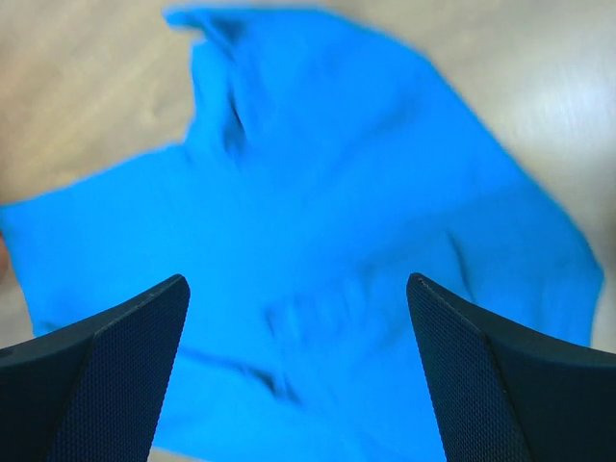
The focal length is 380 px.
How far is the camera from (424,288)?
0.128 m

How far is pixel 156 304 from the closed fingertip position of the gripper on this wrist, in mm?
52

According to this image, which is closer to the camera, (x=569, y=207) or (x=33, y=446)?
(x=33, y=446)

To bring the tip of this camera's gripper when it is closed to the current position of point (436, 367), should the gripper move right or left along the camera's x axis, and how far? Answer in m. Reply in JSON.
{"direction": "right", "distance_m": 0.045}

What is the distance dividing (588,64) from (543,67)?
0.79 inches

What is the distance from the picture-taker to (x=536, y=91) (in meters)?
0.207

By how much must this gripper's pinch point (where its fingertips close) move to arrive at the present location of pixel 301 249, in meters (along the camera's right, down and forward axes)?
(-0.001, -0.007, 0.145)

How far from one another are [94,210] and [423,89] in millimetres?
359

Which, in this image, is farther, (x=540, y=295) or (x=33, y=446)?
(x=540, y=295)

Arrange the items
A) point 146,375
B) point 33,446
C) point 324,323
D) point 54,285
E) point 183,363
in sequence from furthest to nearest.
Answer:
1. point 54,285
2. point 183,363
3. point 324,323
4. point 146,375
5. point 33,446

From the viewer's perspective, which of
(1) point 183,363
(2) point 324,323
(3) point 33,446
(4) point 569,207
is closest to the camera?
(3) point 33,446

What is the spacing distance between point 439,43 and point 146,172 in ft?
0.908

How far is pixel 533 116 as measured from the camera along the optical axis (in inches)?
8.28

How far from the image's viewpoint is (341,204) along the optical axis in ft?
0.894

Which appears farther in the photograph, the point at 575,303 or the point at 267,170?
the point at 267,170

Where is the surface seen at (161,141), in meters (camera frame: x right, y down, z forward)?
(-0.138, -0.084, 0.347)

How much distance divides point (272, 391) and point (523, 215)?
24.7 cm

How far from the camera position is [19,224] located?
19.39 inches

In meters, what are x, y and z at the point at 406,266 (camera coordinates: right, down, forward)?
(0.065, 0.022, 0.257)

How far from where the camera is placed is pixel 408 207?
9.82 inches

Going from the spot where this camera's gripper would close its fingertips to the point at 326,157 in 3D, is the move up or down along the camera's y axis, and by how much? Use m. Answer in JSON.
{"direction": "up", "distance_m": 0.074}

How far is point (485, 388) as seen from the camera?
0.083 metres

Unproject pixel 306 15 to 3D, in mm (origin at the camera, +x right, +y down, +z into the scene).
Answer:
(-3, -146, 252)

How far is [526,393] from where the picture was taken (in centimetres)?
6.7

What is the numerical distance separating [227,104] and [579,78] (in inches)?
8.86

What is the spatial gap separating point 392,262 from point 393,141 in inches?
3.19

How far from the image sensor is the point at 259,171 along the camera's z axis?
30.1cm
